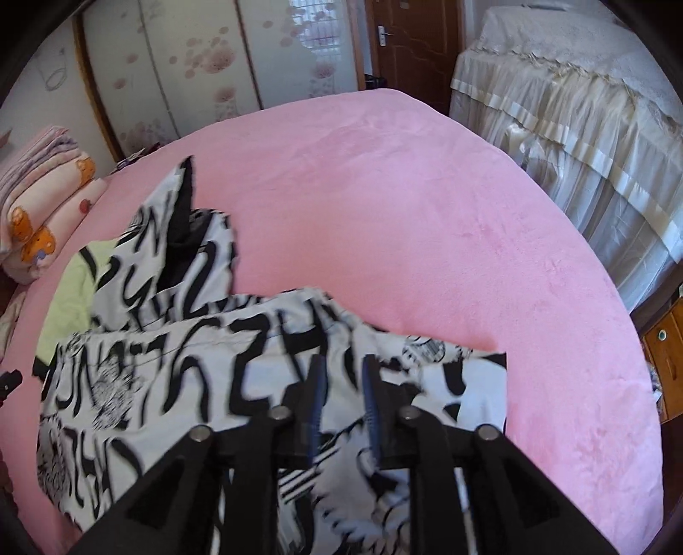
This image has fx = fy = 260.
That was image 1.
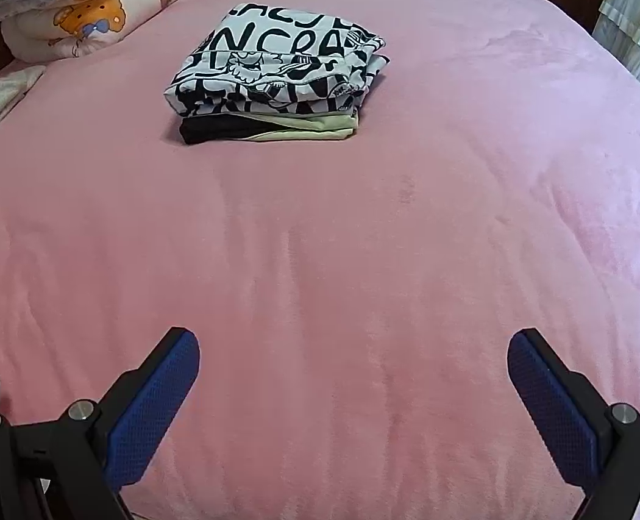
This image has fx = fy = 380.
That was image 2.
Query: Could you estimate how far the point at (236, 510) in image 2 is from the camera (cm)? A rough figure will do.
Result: 25 centimeters or so.
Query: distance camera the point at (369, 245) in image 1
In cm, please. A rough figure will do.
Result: 30 centimeters.
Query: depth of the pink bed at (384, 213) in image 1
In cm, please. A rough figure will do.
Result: Somewhere near 33 centimeters.
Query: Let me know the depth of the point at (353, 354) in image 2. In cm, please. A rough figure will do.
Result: 32 centimeters or so.
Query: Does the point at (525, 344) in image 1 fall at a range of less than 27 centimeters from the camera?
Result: Yes
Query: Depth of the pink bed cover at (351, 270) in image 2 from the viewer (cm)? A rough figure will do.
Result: Depth: 37 centimeters.
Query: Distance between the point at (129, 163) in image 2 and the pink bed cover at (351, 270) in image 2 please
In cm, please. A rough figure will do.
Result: Somewhere around 37 centimeters.
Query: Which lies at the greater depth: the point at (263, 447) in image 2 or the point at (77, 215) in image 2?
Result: The point at (77, 215) in image 2 is the farther one.
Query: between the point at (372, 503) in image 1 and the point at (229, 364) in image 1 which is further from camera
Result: That would be the point at (229, 364) in image 1.
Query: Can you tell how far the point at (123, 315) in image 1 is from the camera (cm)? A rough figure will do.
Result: Roughly 26 centimeters.
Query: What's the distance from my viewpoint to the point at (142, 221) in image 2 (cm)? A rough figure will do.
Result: Roughly 43 centimeters from the viewpoint.
